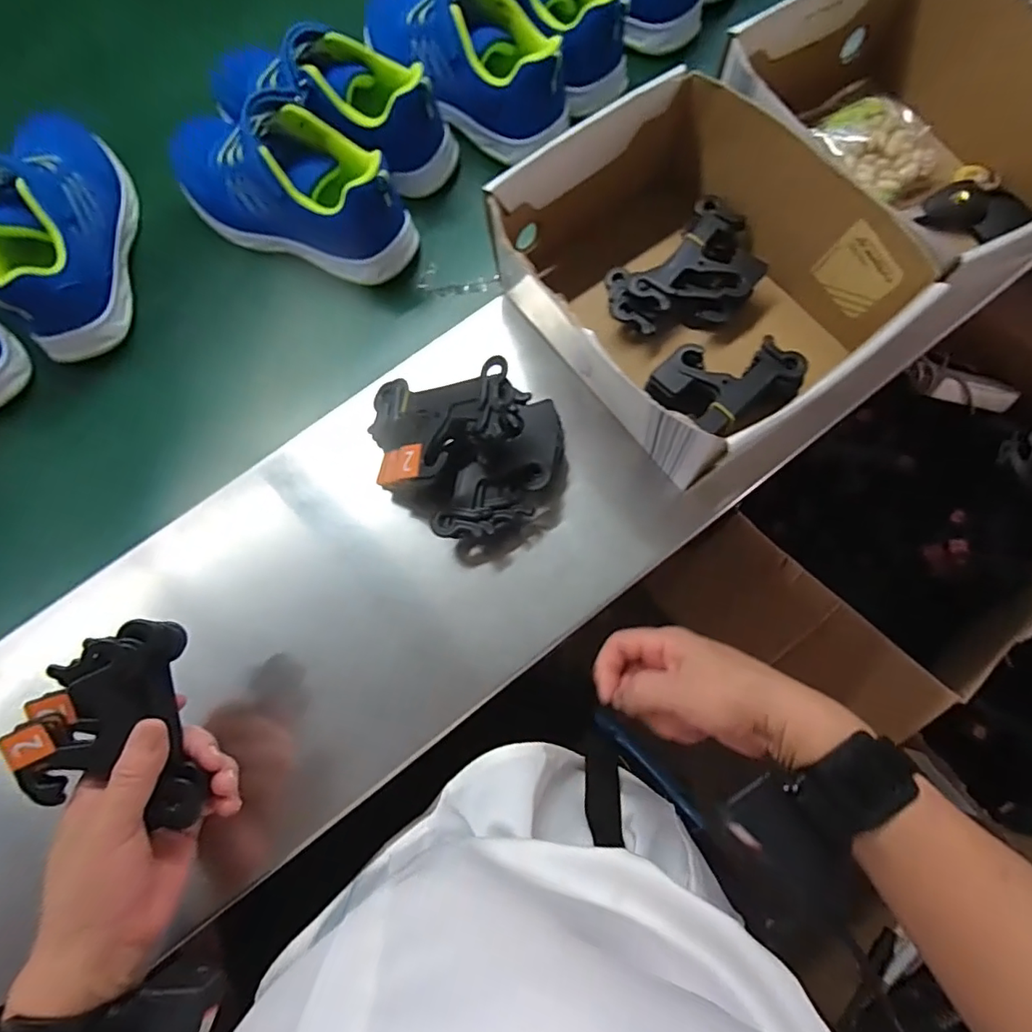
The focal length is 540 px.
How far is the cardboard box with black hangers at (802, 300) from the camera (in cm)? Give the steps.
Edge pixels: (580, 125), (843, 417)
True size across the line of sight ≈ 27.6 cm
Apparent size = √((843 − 580)² + (417 − 125)²) = 393 px
Distance from the camera = focal length × true size / apparent size = 540 × 27.6 / 393 = 37.9 cm
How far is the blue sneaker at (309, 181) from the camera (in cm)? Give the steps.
Edge pixels: (182, 124), (410, 263)
True size across the line of sight ≈ 21.6 cm
Apparent size = √((410 − 182)² + (263 − 124)²) = 267 px
Distance from the camera = focal length × true size / apparent size = 540 × 21.6 / 267 = 43.7 cm
